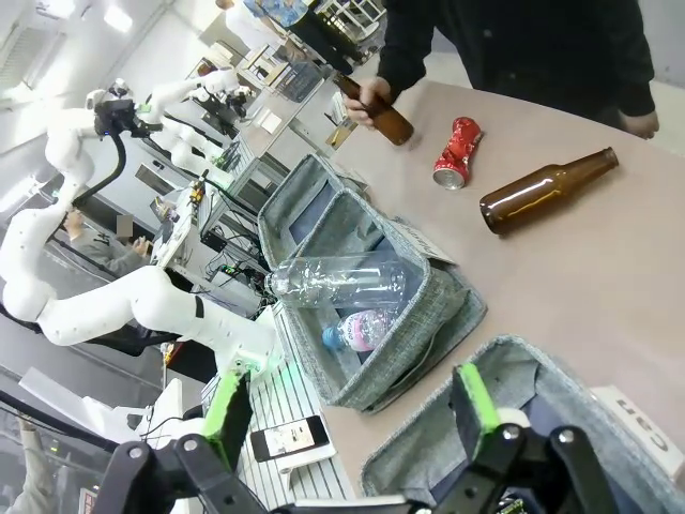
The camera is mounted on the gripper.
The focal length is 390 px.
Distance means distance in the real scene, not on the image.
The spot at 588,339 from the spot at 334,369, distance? 35.0 centimeters.
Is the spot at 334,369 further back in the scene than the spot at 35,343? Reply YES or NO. NO.
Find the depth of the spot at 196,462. 8.9 centimeters.
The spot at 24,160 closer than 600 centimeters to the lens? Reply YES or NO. YES.
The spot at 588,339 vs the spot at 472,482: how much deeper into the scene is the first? 25.7 centimeters.
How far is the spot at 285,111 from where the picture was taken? 215.8 centimeters.
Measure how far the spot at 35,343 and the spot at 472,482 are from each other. 426.5 centimeters.
